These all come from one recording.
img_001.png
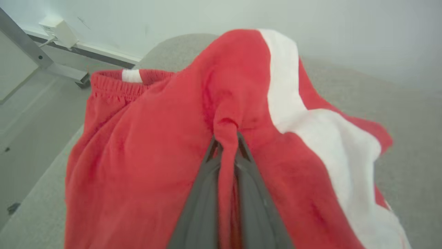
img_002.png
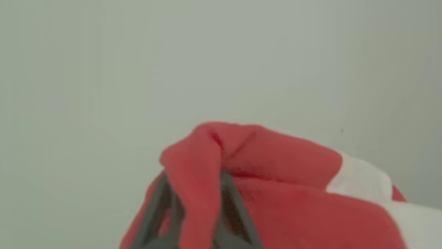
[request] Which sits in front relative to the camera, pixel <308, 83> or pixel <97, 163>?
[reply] Pixel <97, 163>.
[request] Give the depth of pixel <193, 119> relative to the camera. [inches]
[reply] 18.7 inches.
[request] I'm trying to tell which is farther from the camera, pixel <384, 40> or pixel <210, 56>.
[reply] Pixel <384, 40>.
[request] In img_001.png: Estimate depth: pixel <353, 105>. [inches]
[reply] 6.6 inches.
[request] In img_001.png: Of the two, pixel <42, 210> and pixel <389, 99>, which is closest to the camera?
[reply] Pixel <42, 210>.
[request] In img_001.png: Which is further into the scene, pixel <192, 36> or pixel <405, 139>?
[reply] Pixel <192, 36>.
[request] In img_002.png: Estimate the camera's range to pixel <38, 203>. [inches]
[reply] 14.8 inches.
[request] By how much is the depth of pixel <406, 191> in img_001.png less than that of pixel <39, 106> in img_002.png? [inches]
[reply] 9.8 inches.
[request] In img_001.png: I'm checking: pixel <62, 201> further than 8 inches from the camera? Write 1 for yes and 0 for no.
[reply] 0
